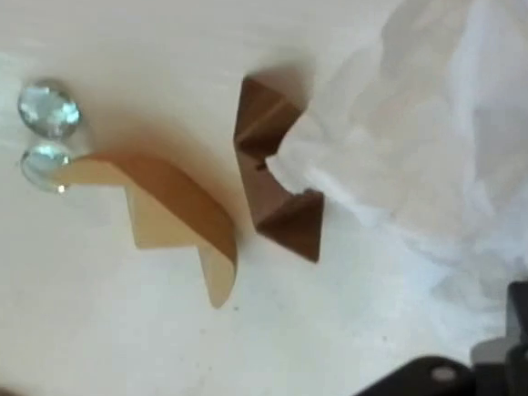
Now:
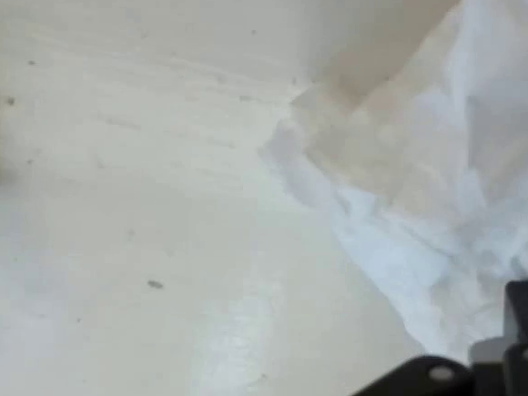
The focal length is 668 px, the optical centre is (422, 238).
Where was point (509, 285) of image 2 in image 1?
moved
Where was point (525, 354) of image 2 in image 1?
on the gripper
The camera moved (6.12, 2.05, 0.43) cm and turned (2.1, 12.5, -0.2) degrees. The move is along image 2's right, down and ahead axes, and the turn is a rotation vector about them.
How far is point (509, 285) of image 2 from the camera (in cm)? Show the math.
In image 1: it moved, so can't triangulate
Estimated depth ≈ 16.4 cm
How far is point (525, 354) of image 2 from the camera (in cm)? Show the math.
In image 1: it moves with the camera, so can't triangulate
Estimated depth ≈ 12.8 cm
